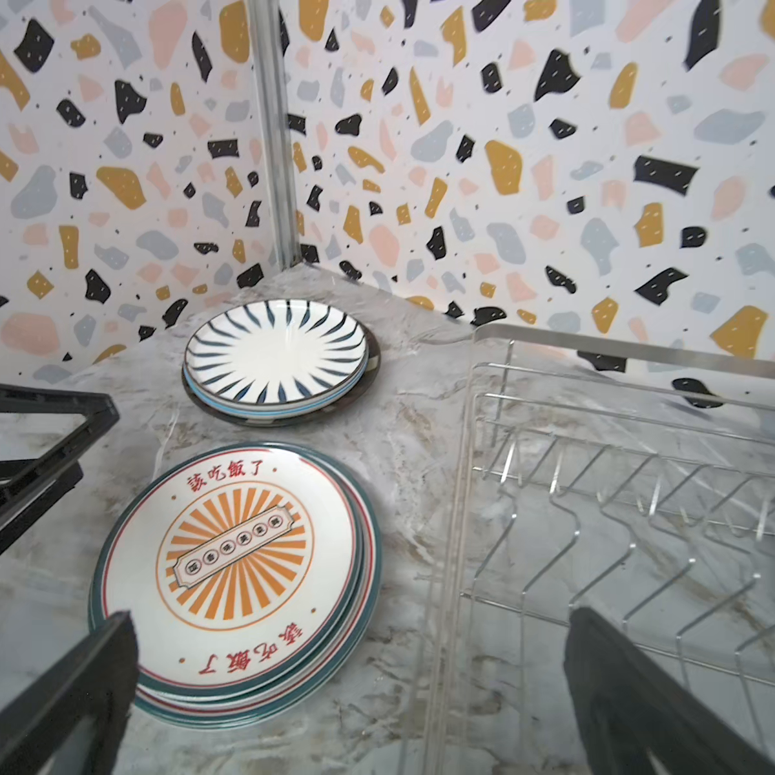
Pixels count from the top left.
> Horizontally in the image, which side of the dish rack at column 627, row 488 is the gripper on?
Left.
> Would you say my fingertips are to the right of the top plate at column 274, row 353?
Yes.
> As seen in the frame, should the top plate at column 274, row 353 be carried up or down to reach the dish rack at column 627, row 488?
Down.
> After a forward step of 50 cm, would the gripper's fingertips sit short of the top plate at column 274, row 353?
No.
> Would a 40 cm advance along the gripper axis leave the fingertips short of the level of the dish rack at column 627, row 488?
No.
